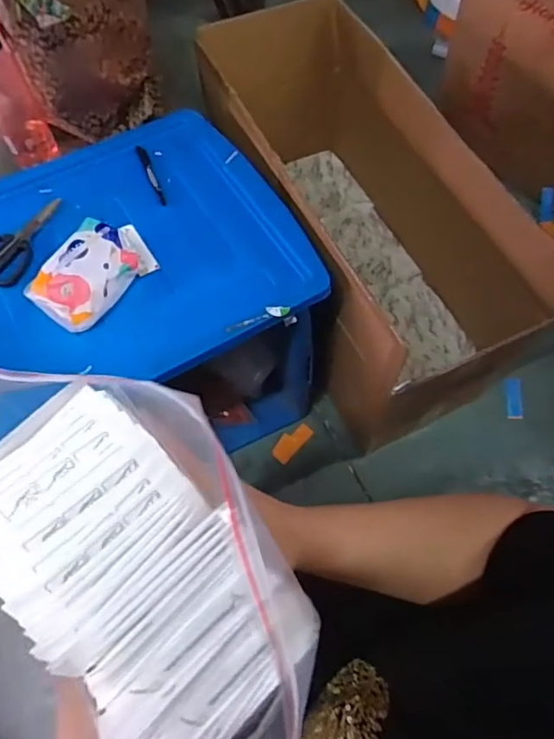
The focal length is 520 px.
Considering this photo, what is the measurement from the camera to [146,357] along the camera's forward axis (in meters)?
0.678

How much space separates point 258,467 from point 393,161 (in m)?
0.724

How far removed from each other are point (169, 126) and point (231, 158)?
13.2 cm

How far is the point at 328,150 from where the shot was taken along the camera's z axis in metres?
1.314

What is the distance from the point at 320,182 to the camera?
129.0 centimetres

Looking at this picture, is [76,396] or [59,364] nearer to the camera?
[76,396]

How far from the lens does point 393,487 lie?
104.0cm

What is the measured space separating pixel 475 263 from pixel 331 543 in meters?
0.761

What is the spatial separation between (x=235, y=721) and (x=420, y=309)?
95.7 cm

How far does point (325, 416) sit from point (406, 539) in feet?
2.314

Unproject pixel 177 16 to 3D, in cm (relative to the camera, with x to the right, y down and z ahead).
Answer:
(-35.8, -127.4, 188.0)

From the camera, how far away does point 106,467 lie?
0.895 feet

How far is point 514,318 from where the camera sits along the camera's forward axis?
89.5cm

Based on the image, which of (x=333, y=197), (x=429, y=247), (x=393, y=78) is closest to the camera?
(x=393, y=78)

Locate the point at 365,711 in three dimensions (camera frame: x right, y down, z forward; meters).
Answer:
(0.054, 0.205, 0.313)

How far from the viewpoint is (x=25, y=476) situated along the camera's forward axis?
28.2 cm

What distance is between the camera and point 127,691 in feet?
0.763

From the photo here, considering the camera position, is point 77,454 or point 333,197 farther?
point 333,197

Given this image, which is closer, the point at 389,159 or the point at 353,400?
the point at 353,400

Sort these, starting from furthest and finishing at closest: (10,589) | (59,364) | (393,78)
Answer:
(393,78), (59,364), (10,589)

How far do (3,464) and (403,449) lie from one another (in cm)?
85.1

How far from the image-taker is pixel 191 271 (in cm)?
74.2

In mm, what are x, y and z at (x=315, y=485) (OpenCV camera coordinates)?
(81, 238, 1072)
